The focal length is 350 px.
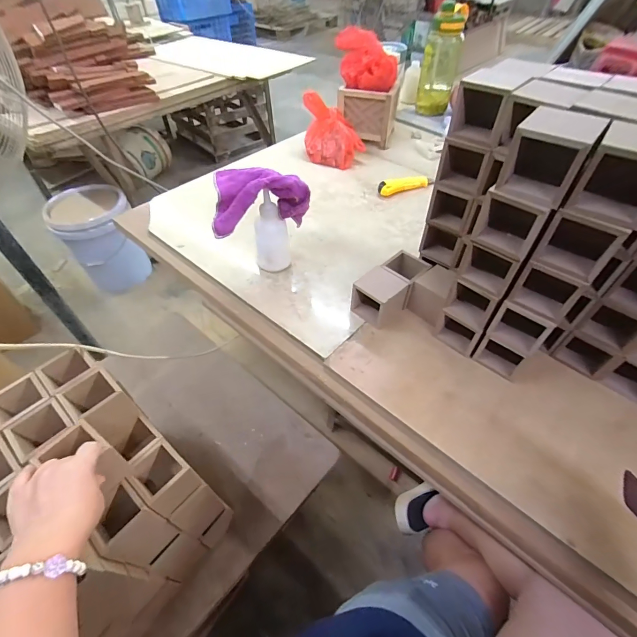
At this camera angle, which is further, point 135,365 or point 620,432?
point 135,365

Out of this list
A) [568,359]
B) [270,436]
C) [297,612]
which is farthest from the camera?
[297,612]

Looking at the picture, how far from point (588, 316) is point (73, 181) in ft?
8.776

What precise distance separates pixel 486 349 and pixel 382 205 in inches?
16.50

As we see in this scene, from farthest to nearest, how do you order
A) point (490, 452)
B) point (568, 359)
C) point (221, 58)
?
point (221, 58)
point (568, 359)
point (490, 452)

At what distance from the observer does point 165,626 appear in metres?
0.511

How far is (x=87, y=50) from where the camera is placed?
3.895 ft

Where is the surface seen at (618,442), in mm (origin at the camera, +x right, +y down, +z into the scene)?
(379, 157, 440)

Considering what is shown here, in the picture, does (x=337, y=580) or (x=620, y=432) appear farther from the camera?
(x=337, y=580)

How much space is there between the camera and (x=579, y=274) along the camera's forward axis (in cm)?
35.9

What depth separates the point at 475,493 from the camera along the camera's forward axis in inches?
15.84

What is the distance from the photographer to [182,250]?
0.680 meters

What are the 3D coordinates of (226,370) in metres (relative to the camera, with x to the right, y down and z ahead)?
(-0.217, 0.124, 0.822)

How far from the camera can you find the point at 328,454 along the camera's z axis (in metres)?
0.670

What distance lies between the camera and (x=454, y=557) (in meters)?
0.585

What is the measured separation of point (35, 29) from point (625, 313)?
1676 mm

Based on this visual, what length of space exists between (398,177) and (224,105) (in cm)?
212.3

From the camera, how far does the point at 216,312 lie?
0.616 m

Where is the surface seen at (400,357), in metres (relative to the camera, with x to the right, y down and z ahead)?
(0.119, 0.057, 0.505)

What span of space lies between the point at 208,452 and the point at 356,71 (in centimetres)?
95.9

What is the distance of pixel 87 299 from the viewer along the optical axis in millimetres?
1580

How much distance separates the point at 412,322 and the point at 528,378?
0.577 feet

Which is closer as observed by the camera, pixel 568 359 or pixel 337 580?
pixel 568 359
